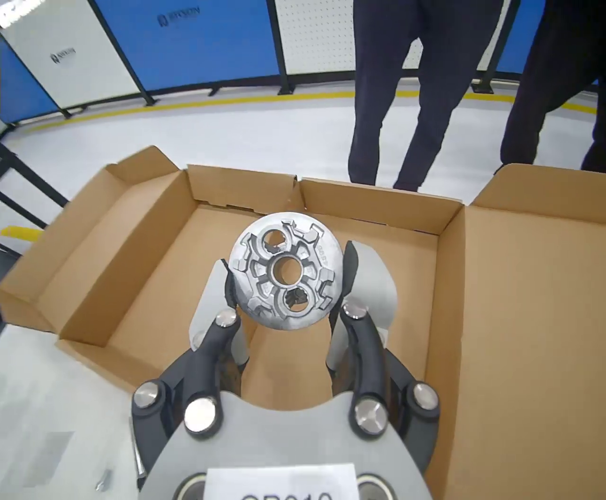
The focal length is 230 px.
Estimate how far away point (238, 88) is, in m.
1.883
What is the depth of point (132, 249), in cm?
33.7
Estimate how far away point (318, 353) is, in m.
0.277
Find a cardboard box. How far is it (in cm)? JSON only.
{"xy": [496, 308], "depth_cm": 21.0}
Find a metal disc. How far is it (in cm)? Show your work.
Pixel: (326, 258)
Opposite edges: (273, 214), (302, 328)
Size in the image = √((302 - 273)² + (328 - 214)²) = 118 px
Actual size ≈ 5.7 cm
Depth = focal length · actual size / size in the image = 230 · 5.7 / 118 = 11.1 cm
